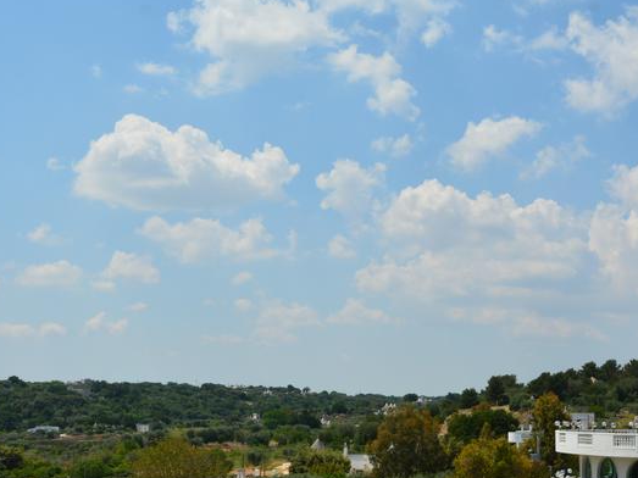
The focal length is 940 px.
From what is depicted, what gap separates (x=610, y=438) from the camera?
28883 millimetres

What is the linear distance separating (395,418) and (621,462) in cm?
2725

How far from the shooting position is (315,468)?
2633 inches

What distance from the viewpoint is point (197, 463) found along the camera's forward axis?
48.8 metres

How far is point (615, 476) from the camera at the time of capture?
2979 cm

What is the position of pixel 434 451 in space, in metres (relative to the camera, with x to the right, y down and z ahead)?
(6.83, 12.56, 54.19)

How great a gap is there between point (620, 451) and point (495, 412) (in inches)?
1847

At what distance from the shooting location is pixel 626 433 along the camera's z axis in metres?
28.6

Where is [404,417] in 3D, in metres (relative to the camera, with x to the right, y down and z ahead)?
(5.12, 10.73, 55.36)

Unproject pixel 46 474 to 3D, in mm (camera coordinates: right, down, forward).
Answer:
(-22456, 19593, 77829)

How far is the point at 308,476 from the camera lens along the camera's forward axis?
6148cm

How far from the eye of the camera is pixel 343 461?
68341mm

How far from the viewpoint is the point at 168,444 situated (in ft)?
166

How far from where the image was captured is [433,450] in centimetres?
5420
